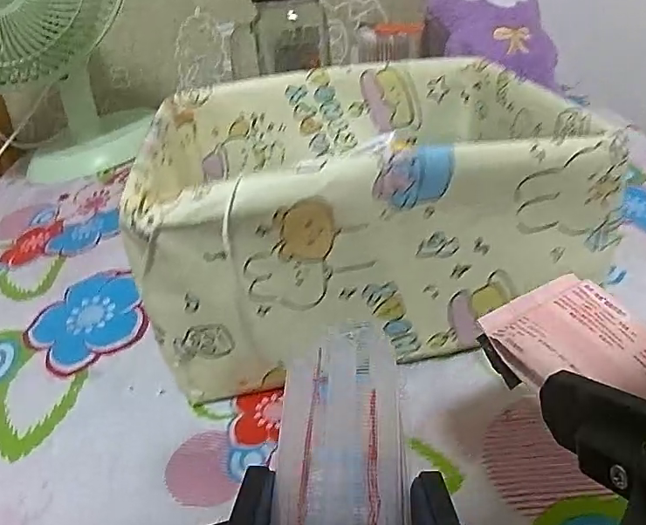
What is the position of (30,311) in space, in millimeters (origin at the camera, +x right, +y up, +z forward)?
(-186, -25, 306)

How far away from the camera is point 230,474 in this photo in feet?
0.629

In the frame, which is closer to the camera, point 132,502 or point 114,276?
point 132,502

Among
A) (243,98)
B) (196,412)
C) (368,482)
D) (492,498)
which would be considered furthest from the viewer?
(243,98)

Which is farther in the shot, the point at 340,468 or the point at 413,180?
the point at 413,180

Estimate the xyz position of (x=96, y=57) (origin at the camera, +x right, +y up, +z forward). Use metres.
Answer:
(-0.284, 0.269, 0.607)

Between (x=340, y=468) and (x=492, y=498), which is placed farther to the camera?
(x=492, y=498)

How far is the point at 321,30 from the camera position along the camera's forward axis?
0.514m

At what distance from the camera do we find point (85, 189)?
467mm

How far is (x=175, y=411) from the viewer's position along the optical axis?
0.223m

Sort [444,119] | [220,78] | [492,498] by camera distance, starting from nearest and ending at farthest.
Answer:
[492,498], [444,119], [220,78]

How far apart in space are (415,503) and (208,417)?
13.5 cm

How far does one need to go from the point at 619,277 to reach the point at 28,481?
0.316m

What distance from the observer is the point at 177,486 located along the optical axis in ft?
0.620

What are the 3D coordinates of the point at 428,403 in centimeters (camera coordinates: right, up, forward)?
(4.3, -5.7, 21.2)

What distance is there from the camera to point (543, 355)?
13.0 cm

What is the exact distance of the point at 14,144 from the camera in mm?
625

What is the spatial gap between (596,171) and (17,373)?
0.977 feet

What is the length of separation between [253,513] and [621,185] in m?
0.188

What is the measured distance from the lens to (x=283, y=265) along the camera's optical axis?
182mm

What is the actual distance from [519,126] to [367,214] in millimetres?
135

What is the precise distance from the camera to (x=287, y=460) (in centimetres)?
10.6

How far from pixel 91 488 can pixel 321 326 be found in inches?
4.57
